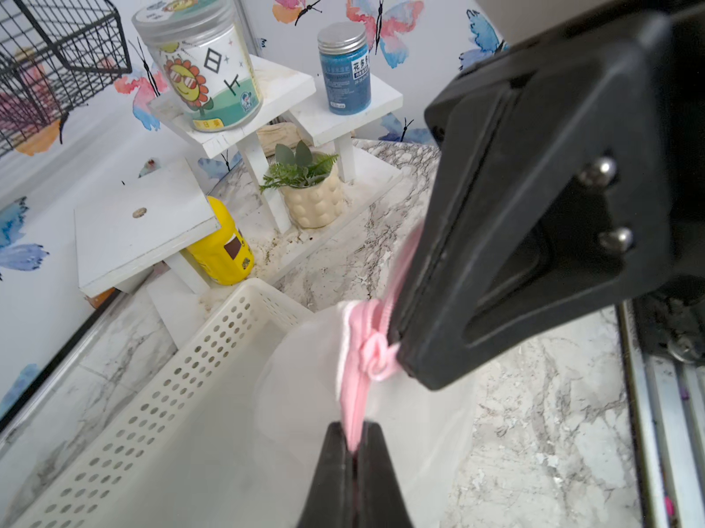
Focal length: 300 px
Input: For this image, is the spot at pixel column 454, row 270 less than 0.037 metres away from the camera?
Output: no
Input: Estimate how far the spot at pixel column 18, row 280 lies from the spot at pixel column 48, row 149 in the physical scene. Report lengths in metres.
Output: 0.174 metres
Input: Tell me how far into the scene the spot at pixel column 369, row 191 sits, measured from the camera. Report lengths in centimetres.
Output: 55.7 centimetres
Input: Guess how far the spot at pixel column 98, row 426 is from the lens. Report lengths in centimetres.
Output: 37.9 centimetres
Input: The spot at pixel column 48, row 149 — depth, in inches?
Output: 16.0 inches
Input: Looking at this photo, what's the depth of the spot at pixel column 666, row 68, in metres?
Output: 0.060 metres
